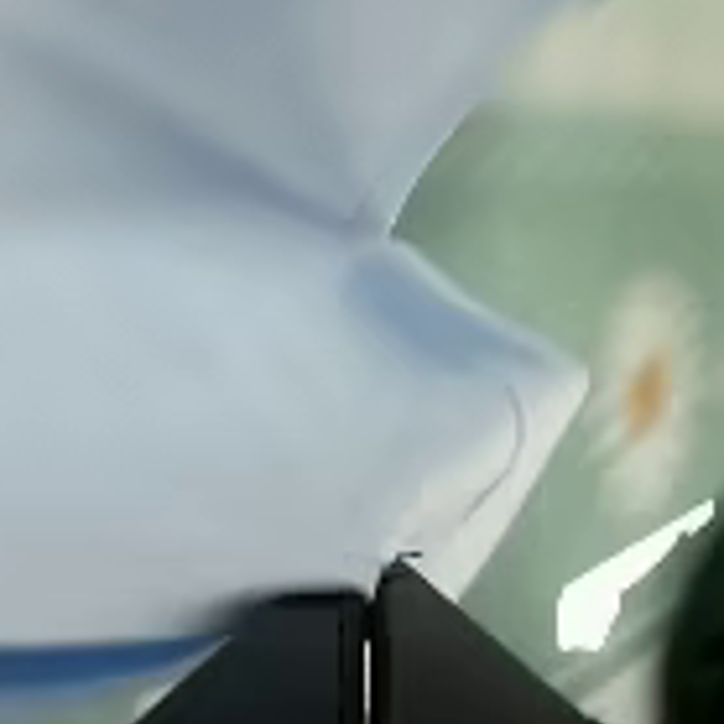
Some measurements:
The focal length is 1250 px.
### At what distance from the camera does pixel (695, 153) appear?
Around 693 millimeters.

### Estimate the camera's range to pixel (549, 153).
Around 564 millimeters.

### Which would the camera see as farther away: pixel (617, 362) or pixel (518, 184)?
Pixel (617, 362).

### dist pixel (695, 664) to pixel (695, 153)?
Around 283 millimeters.

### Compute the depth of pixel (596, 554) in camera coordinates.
Around 610 millimeters.

